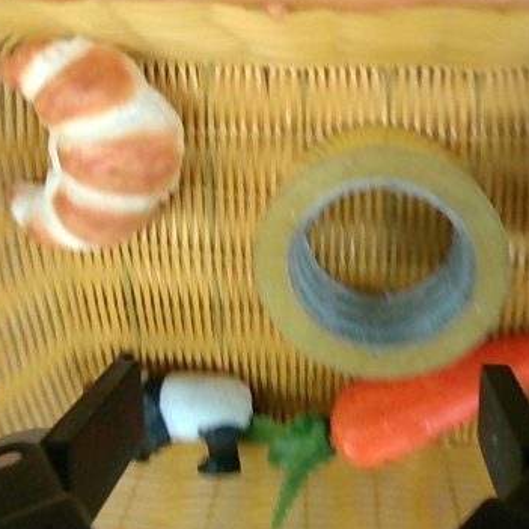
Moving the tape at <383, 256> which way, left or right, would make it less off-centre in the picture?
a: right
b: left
b
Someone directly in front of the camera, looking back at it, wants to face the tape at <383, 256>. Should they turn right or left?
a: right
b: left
b
